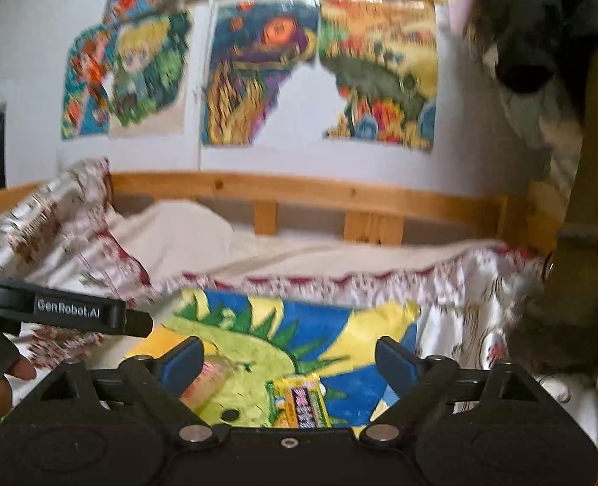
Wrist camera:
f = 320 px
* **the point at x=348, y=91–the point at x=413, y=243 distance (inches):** 14
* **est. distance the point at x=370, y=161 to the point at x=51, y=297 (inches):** 25
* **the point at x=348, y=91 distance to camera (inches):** 25
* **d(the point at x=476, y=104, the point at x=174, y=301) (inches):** 28
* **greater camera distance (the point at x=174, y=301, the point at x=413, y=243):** point at x=413, y=243
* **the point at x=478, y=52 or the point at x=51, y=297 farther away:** point at x=478, y=52
